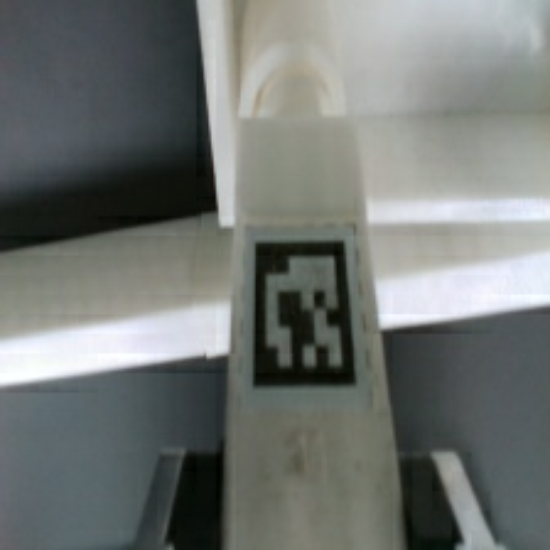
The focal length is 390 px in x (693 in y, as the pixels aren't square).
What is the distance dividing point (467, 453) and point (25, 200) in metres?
0.29

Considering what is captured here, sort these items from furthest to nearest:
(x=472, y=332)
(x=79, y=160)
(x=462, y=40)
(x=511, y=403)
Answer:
(x=511, y=403)
(x=472, y=332)
(x=79, y=160)
(x=462, y=40)

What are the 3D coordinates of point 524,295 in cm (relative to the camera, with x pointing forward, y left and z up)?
(15.4, -9.7, -0.6)

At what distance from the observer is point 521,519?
354mm

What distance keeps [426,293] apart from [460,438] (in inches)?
6.13

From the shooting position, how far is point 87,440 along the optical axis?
27.6 centimetres

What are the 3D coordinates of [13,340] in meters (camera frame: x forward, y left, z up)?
(0.165, 0.113, -0.017)

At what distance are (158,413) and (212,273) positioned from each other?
4.72 inches

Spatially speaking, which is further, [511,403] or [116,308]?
[511,403]

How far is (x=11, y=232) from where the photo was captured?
0.589ft

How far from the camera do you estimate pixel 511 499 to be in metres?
0.33

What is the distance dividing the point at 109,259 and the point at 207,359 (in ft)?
0.24

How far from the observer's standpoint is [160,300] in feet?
0.53

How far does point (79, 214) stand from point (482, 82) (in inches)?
6.68

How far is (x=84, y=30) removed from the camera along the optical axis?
0.447 feet

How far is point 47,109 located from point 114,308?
0.164 feet

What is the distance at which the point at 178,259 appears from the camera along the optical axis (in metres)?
0.17

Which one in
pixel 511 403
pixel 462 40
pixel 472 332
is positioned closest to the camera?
pixel 462 40

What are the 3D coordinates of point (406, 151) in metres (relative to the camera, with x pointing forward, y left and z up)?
(0.147, -0.048, 0.025)

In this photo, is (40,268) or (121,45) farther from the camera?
(40,268)

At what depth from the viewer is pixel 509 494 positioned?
327 millimetres

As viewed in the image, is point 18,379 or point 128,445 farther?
point 128,445

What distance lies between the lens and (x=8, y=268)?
17.8 cm
